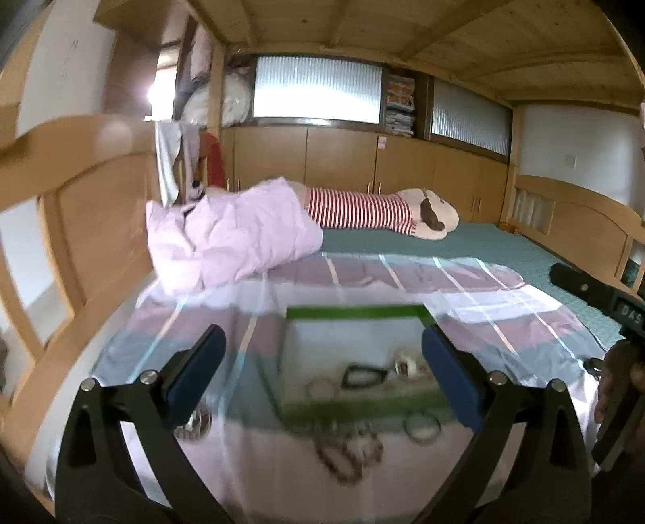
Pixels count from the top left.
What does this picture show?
A gripper is held over a bed with a green-edged tray and some bracelet-like items on it, with pillows and wooden cupboards behind.

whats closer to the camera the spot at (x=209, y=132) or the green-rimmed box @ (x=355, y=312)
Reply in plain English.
the green-rimmed box @ (x=355, y=312)

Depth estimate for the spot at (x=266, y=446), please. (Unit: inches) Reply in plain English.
Looks like 9.9 inches.

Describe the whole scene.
The view is from a gripper with two dark jaws over a bed covered with a striped blanket, where a green-edged tray holds a few small items and bracelet-like loops lie around it. A pale pink bundle of fabric and a long plush pillow with a dog-like face and a red-and-white striped body lie further back. Wooden bed ends stand on both sides, and wooden cupboards line the far wall below frosted panels.

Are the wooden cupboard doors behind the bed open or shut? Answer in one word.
Shut

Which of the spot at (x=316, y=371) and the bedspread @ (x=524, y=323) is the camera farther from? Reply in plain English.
The bedspread @ (x=524, y=323) is more distant.

